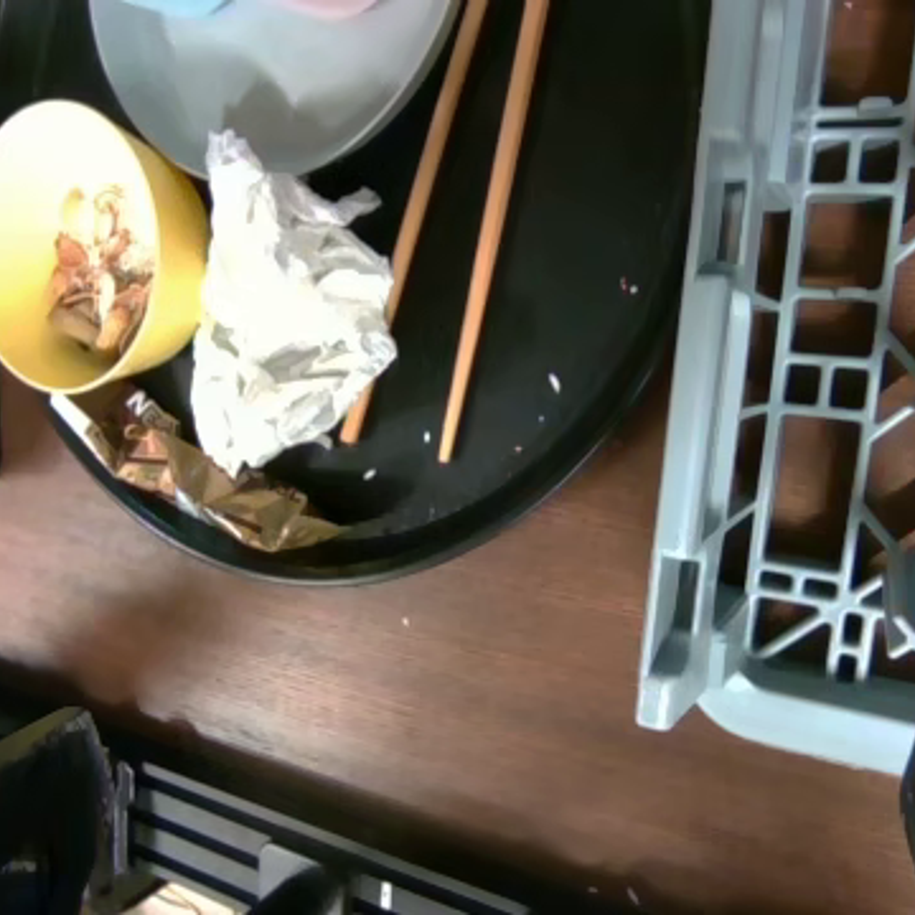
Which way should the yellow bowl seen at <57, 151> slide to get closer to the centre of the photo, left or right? Right
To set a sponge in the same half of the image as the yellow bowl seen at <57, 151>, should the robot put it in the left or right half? Left
